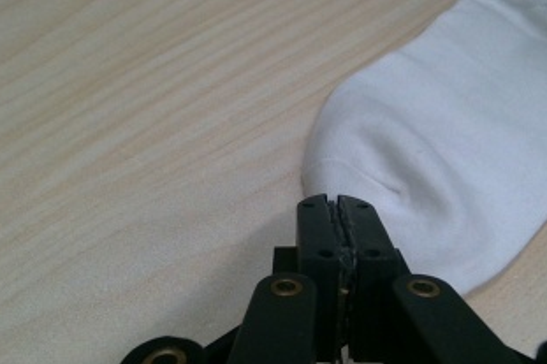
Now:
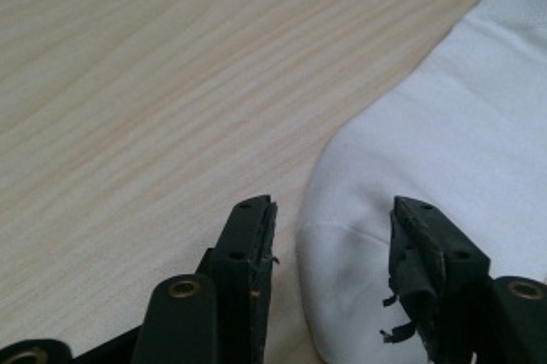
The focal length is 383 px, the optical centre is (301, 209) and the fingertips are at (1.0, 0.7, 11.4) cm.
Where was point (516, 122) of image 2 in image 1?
[513, 91]
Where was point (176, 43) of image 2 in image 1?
[148, 6]
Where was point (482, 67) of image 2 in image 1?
[484, 37]
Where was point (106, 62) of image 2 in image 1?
[71, 22]
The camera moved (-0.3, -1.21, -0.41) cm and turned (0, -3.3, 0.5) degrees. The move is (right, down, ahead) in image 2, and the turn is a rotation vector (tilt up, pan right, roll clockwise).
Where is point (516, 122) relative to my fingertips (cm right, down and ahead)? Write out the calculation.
In image 1: (513, 91)
Lens distortion: small
Corrected for the turn = (513, 91) rotated by (0, 3.3, -0.5) degrees = (542, 85)
Disparity in y = 85 - 122 = -37 px
Pixels from centre = 85 - 209 = -124 px
Depth = (focal length * move down - pixels from centre * move ahead) / disparity = (383 * (-1.21) - (-124) * (-0.41)) / (-37) = (-463.43 - 50.84) / (-37) = -514.27 / (-37) = 13.9 cm
Right of the camera = (x - centre x) * depth / focal length = (516 - 301) * 13.9 / 383 = 7.8 cm
Down from the camera = (y - centre y) * depth / focal length = (122 - 209) * 13.9 / 383 = -3.2 cm
From the fingertips = (right, down, depth) - fingertips = (7.8, -3.2, 13.9) - (1.0, 0.7, 11.4) = (6.8, -3.9, 2.5) cm
Between the fingers? no
